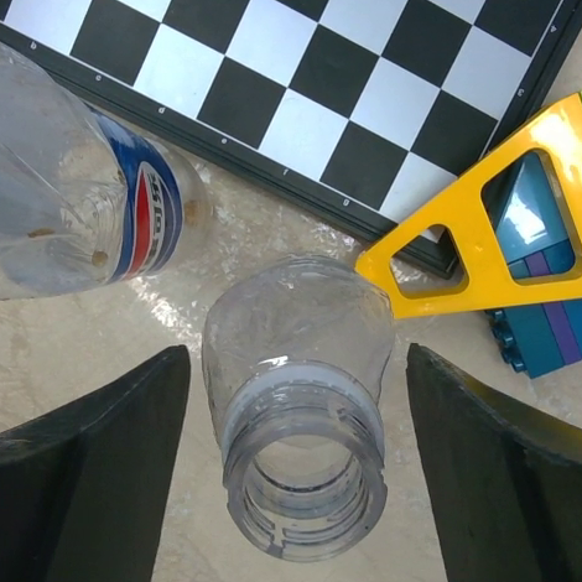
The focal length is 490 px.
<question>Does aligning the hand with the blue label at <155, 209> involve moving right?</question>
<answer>no</answer>
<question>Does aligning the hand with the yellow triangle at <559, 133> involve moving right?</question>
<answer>yes</answer>
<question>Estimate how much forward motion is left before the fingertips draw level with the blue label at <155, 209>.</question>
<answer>~4.8 cm</answer>
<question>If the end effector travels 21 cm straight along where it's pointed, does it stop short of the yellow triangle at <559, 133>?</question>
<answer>no</answer>
